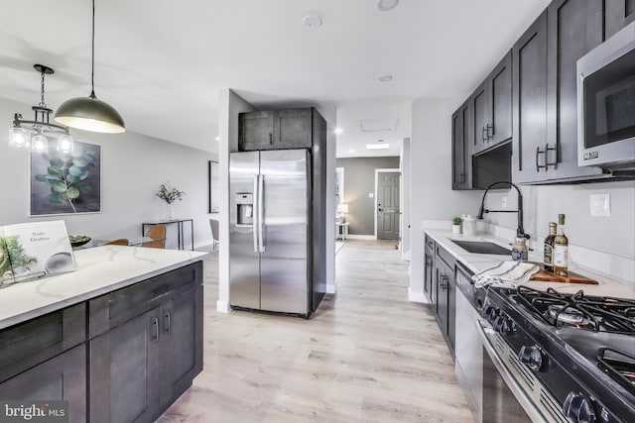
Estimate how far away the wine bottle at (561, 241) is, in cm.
140.3
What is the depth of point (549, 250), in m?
1.503
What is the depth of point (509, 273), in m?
1.350
